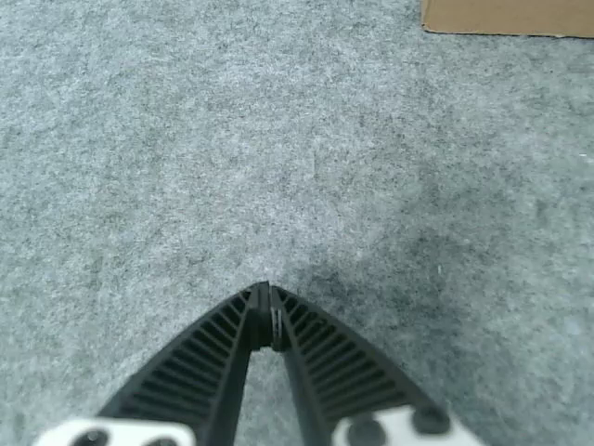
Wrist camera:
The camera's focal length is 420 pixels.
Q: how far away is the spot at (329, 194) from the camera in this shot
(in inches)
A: roughly 7.3 in
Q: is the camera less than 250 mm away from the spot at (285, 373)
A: yes
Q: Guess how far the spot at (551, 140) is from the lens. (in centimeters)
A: roughly 18.9 cm
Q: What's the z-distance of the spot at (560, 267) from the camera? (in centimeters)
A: roughly 16.7 cm
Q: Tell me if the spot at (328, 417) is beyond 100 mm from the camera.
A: no
